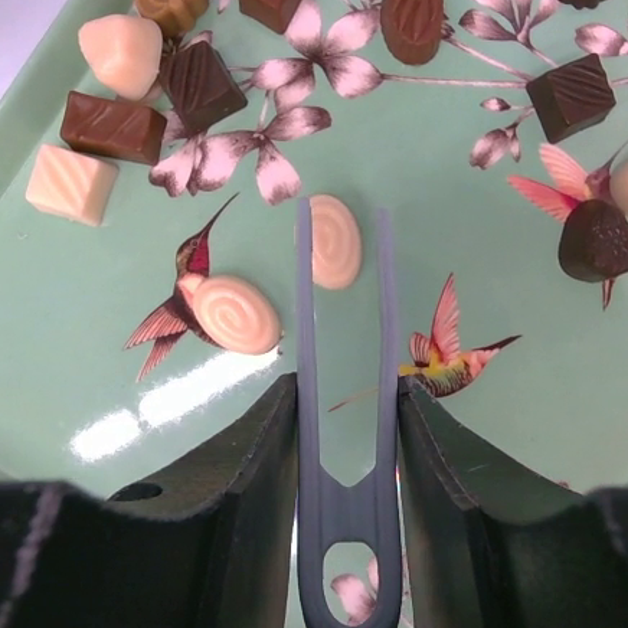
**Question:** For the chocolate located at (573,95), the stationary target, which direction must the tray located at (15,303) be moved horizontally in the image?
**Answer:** right

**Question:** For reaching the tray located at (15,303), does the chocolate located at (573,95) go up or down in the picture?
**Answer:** down

